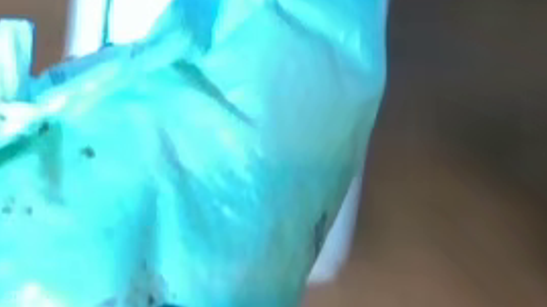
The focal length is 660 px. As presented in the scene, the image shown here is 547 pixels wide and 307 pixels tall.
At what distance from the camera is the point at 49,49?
9.60 inches

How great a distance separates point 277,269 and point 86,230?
0.073ft

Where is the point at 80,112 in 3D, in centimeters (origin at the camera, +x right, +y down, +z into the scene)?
(-2.2, -0.5, 7.4)

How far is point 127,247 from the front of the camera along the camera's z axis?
0.220 ft

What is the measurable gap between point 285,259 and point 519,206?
0.187m

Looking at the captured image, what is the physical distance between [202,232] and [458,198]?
18.7 centimetres

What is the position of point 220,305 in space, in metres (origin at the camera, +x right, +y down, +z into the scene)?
(-0.006, 0.016, 0.070)

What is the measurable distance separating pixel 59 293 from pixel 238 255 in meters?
0.020

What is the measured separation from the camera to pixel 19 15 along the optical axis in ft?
0.808

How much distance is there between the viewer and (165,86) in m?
0.078

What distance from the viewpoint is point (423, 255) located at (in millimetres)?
240

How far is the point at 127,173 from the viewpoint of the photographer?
71 mm

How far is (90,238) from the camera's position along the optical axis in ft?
0.217

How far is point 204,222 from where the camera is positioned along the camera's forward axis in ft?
0.237

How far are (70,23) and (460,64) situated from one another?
0.147m

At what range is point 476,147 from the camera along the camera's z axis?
0.810ft

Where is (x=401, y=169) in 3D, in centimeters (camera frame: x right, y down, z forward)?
(4.4, 0.6, 24.5)
